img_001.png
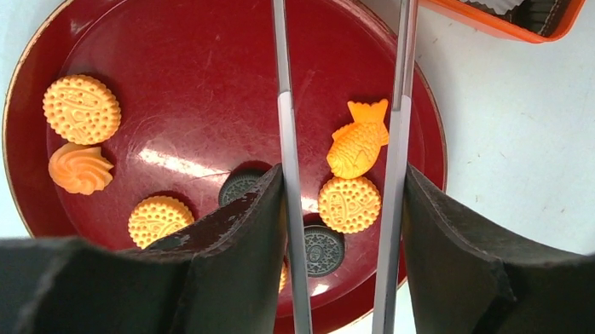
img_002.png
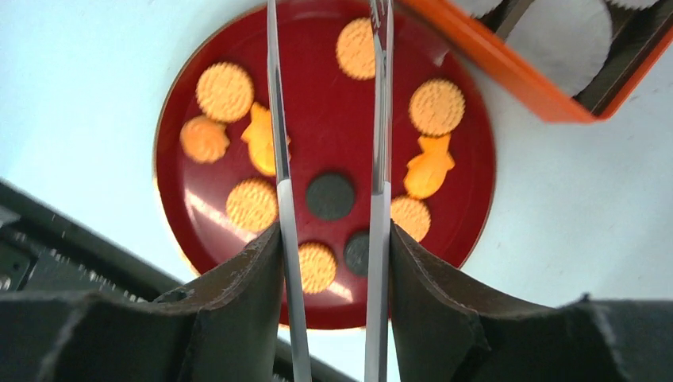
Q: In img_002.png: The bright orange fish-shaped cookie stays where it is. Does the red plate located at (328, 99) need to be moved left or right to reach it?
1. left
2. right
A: 2
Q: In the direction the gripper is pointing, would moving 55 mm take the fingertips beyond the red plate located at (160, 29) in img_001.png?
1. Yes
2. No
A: 2
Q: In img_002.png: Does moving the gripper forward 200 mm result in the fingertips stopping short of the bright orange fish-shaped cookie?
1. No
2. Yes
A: 1
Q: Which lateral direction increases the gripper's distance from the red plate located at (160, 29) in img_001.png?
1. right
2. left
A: 1
